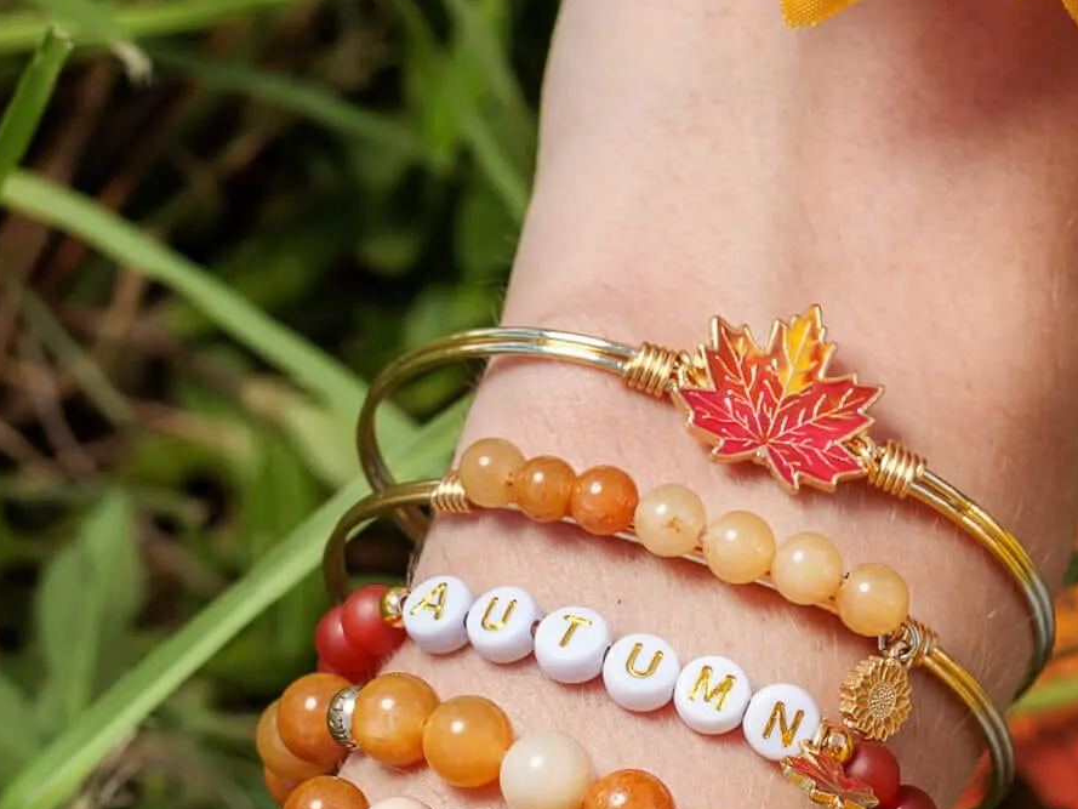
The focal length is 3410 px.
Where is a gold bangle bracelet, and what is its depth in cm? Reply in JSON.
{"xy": [678, 391], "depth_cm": 30.8}
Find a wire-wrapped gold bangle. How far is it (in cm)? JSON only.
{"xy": [889, 648], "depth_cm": 30.5}
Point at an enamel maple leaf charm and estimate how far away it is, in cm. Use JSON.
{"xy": [780, 403], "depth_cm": 30.9}
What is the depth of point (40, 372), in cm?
43.5
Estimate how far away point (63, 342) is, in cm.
43.3
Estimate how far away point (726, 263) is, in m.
0.32
